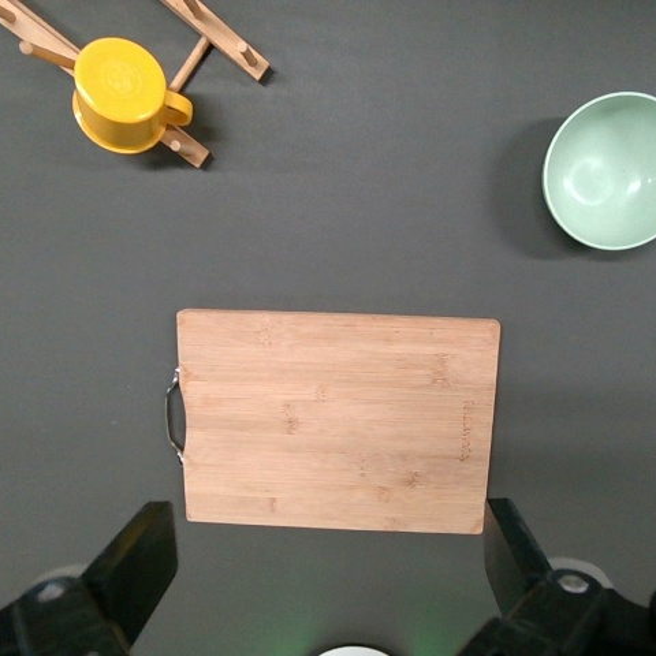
<question>How far is the wooden board located at x=328, y=420 from where the fingertips are? [inches]</question>
<answer>15.8 inches</answer>
